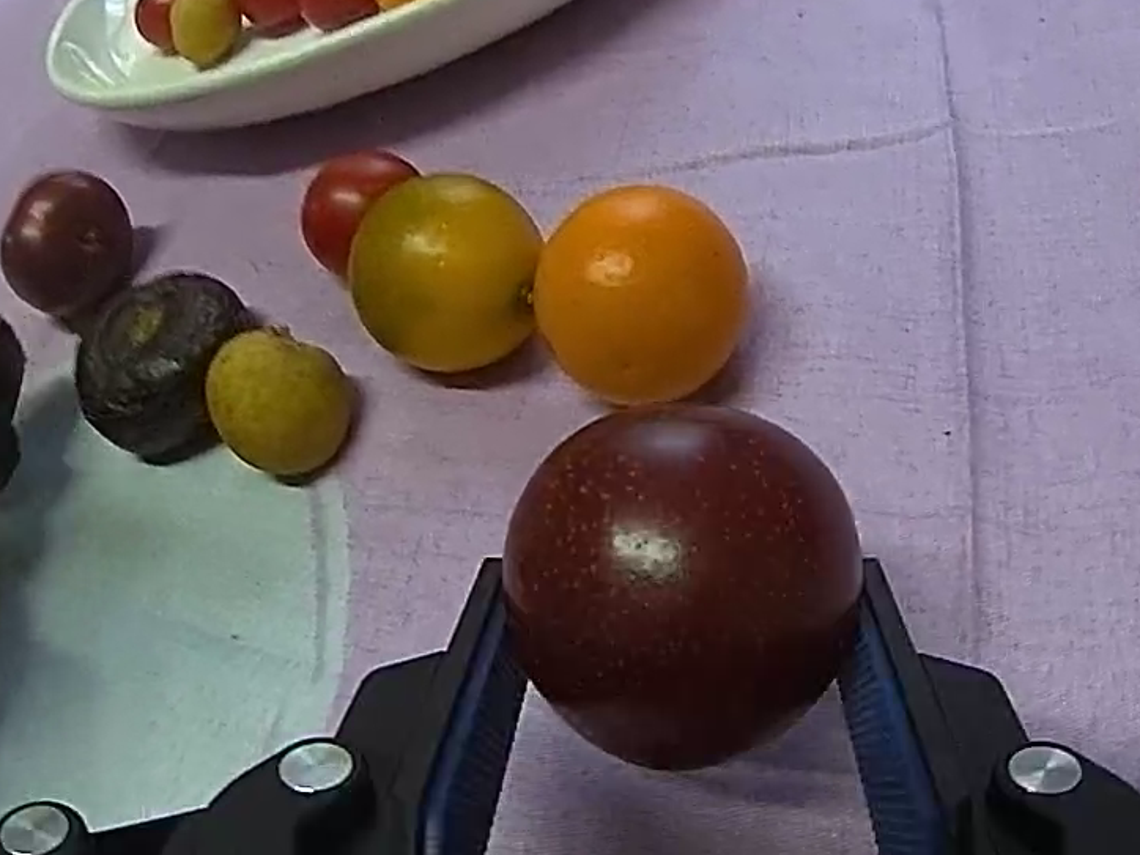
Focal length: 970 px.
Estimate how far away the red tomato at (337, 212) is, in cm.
21.1
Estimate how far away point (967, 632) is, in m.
0.14
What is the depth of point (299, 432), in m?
0.17
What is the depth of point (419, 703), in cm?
8.7
